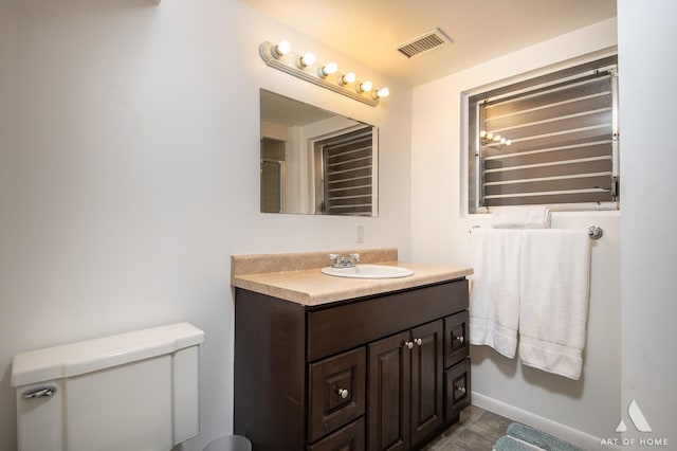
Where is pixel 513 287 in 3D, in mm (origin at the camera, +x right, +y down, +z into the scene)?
(1004, 355, 1842)

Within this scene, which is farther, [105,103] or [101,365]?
[105,103]

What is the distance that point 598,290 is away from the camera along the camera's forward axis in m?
1.65

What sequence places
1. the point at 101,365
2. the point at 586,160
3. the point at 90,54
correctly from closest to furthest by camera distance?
the point at 101,365
the point at 90,54
the point at 586,160

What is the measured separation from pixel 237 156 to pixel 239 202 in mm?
222

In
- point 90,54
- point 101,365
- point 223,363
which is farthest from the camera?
point 223,363

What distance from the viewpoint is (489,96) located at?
214cm

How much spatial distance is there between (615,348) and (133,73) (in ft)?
8.21

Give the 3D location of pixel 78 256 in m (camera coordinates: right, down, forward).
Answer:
(-0.91, 0.11, 1.12)

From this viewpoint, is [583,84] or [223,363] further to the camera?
[583,84]

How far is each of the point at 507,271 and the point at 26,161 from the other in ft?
7.23

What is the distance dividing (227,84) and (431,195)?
4.99 feet

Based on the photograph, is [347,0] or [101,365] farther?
[347,0]

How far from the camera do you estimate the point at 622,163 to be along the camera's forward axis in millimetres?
1025

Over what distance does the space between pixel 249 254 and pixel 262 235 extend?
0.12 metres

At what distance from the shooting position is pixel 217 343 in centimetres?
145

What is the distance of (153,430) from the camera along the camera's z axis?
1.07 m

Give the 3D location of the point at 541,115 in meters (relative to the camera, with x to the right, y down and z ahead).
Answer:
(1.21, -0.66, 1.92)

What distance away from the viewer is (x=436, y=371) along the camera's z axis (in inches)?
64.1

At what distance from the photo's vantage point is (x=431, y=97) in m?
2.35

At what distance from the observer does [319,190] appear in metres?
1.87

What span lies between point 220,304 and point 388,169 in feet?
4.67

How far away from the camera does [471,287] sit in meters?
2.05
